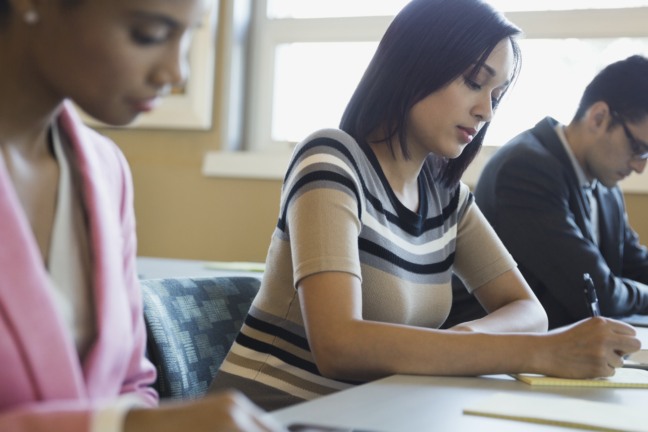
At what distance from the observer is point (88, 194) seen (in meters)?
0.84

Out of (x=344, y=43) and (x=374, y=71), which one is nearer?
(x=374, y=71)

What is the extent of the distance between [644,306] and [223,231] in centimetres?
191

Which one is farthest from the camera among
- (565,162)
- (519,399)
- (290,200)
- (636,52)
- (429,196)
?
(636,52)

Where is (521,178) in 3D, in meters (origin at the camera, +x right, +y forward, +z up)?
(0.58, 2.25, 0.11)

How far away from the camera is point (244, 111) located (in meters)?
3.62

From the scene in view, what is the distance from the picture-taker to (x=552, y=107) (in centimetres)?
321

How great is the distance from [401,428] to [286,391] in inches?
20.0

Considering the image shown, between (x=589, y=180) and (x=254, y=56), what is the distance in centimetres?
173

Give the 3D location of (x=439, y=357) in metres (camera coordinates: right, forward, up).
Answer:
(0.17, 1.09, -0.20)

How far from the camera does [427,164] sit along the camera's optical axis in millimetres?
1603

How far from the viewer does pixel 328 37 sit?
137 inches

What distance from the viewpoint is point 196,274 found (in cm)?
230

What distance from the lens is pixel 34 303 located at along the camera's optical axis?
657mm

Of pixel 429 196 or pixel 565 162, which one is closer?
pixel 429 196

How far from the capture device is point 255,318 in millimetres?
1312

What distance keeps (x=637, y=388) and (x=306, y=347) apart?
51 cm

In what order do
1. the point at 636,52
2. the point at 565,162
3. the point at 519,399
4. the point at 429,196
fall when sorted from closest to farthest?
the point at 519,399 < the point at 429,196 < the point at 565,162 < the point at 636,52

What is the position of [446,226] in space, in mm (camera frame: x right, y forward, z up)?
(247, 1541, -21)

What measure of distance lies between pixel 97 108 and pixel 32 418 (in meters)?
0.30

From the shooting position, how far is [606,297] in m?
2.11

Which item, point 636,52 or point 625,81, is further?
point 636,52

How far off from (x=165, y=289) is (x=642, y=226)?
2.21m
